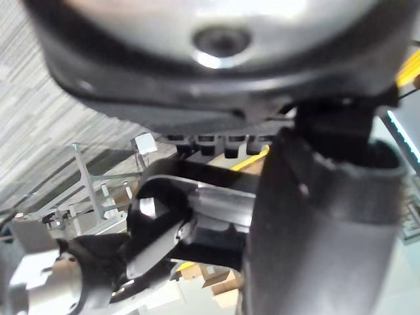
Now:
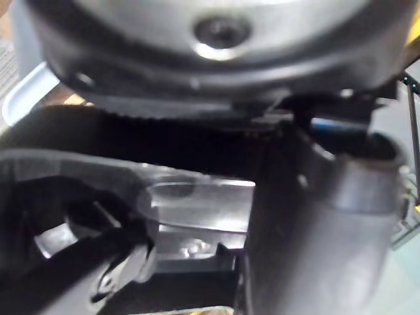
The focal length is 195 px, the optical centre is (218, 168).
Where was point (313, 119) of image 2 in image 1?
moved
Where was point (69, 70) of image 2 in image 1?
on the gripper
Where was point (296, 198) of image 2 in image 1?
on the gripper
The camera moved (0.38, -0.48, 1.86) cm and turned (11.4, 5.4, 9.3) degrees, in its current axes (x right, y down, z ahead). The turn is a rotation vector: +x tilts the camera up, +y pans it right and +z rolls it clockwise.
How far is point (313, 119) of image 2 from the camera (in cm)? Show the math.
In image 1: it moved, so can't triangulate
Depth ≈ 4.9 cm
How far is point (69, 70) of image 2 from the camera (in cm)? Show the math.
In image 1: it moves with the camera, so can't triangulate
Depth ≈ 4.6 cm
